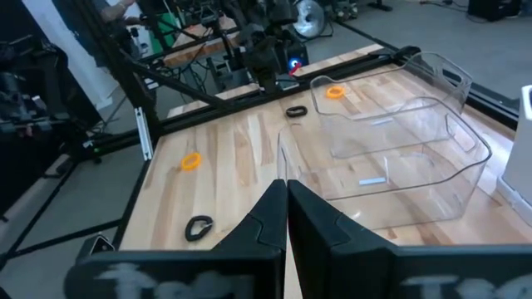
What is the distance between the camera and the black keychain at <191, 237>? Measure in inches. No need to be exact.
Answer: approximately 18 inches
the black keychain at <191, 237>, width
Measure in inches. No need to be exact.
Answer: approximately 2 inches
